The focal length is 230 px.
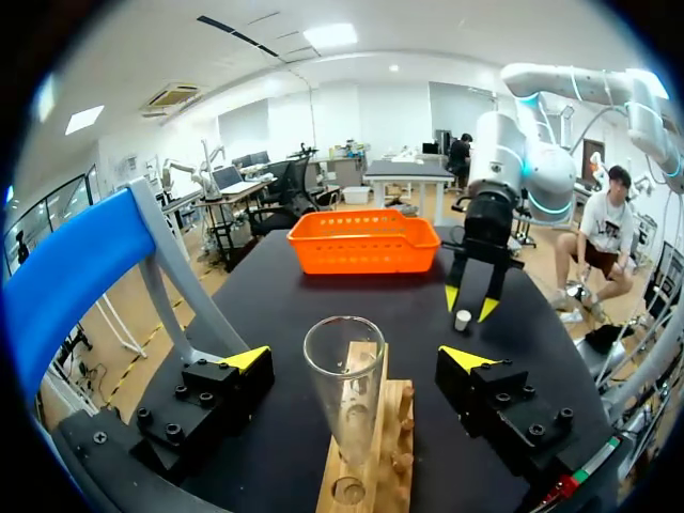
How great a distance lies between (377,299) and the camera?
386mm

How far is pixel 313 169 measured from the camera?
3.604 m

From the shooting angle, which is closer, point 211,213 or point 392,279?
point 392,279

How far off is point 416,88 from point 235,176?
4304 mm

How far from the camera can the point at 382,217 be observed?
1.711 feet

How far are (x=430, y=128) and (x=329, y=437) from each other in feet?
17.767

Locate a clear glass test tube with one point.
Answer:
[344,390]

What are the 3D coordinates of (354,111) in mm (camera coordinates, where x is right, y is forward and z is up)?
(24, 4042, 3342)

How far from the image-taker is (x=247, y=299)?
0.405m

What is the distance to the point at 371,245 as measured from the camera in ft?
1.338

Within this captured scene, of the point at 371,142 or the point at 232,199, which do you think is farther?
the point at 371,142

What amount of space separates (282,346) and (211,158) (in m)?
3.305

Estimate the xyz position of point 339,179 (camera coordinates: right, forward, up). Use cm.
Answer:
(-23.3, 363.2, 149.4)

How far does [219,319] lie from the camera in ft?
0.665

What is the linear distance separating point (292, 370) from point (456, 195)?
4.566m

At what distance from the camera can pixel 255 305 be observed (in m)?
0.390

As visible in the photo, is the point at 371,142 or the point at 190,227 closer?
the point at 190,227

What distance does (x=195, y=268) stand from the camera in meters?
2.182

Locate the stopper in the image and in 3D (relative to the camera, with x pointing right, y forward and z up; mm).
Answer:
[462, 319], at (156, 292, -74)
